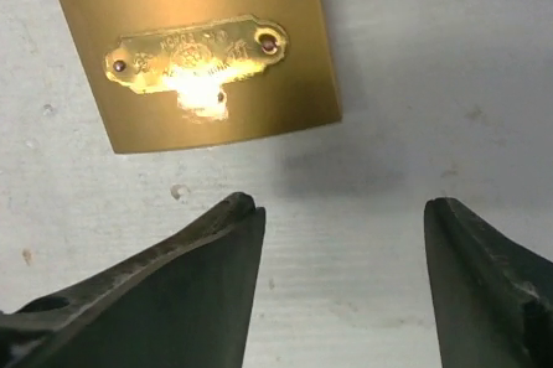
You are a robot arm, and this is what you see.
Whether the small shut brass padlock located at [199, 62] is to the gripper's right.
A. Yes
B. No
B
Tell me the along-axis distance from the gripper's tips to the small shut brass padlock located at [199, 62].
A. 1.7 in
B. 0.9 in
B
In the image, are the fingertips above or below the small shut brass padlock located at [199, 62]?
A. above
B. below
B
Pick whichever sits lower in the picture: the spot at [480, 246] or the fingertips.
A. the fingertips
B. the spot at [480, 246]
B
